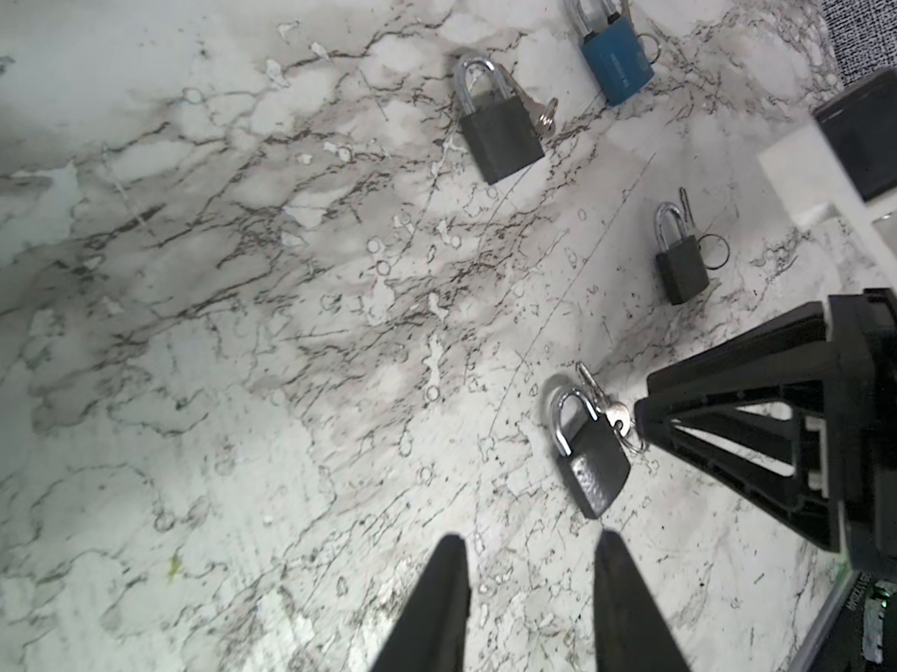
If the camera panned right, would the key seen at <616, 417>'s distance from the centre of the view grow?
Options: yes | no
-> no
Swinging the camera to the right, is the small padlock seen at <589, 459> lost from view later or earlier than the middle of the current shot?
Options: earlier | later
-> later
Want the key seen at <616, 417> farther from the image centre? Push it from which side, right or left?
Options: left | right
-> left
